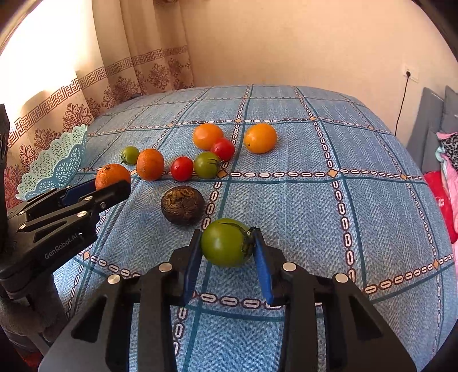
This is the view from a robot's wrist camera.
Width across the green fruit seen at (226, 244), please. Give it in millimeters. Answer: About 32 mm, judging by the image.
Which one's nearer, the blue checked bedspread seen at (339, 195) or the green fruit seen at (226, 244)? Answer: The closer one is the green fruit.
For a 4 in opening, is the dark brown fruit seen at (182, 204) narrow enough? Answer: Yes
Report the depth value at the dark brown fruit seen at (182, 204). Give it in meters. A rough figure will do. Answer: 0.15 m, roughly.
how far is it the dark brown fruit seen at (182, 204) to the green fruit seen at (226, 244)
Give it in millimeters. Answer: My estimate is 66 mm.
